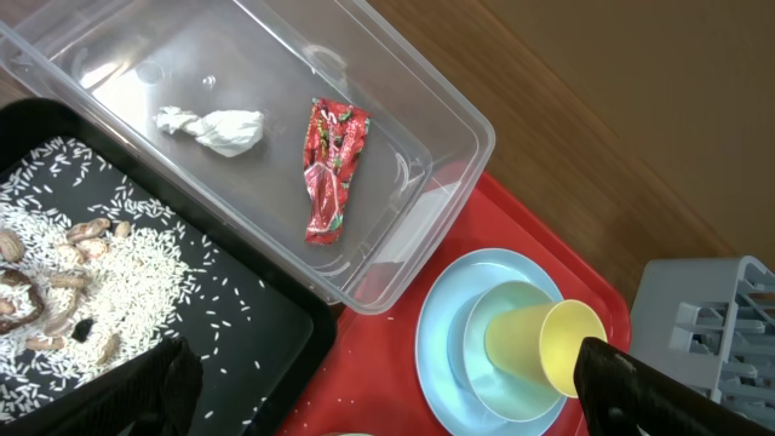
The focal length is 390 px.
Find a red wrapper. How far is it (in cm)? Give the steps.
Position in the image: (337, 131)
Endpoints: (312, 243), (343, 103)
Apparent size = √((343 - 312)² + (243 - 103)²) = 143 px
Physical size ≈ 13.3 cm
Depth = focal length · physical size / apparent size = 390 · 13.3 / 143 = 36.3 cm
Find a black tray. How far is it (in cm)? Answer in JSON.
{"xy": [286, 337], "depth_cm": 31.9}
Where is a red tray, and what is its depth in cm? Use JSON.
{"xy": [361, 399], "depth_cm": 33.2}
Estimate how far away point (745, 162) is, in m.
0.48
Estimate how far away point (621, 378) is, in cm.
7.7
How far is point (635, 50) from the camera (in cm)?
45.6
